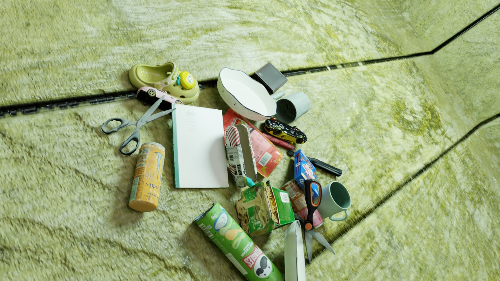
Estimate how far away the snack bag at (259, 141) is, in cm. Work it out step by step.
Opposite edges: (223, 115), (275, 167)
Physical size across the line of sight ≈ 20.5 cm
Apparent size = √((275 − 223)² + (167 − 115)²) = 74 px
Focal length ≈ 360 px
Distance = focal length × physical size / apparent size = 360 × 20.5 / 74 = 99.7 cm
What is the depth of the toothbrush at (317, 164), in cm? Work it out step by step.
Opposite edges: (287, 151), (341, 174)
Physical size across the line of sight ≈ 18.9 cm
Apparent size = √((341 − 287)² + (174 − 151)²) = 59 px
Distance = focal length × physical size / apparent size = 360 × 18.9 / 59 = 115.3 cm
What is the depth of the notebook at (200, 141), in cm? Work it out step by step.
Opposite edges: (198, 106), (201, 187)
Physical size across the line of sight ≈ 20.3 cm
Apparent size = √((201 − 198)² + (187 − 106)²) = 81 px
Distance = focal length × physical size / apparent size = 360 × 20.3 / 81 = 90.2 cm
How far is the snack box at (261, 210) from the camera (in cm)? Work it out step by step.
Opposite edges: (249, 178), (249, 235)
Physical size across the line of sight ≈ 14.4 cm
Apparent size = 235 − 178 = 57 px
Distance = focal length × physical size / apparent size = 360 × 14.4 / 57 = 90.9 cm
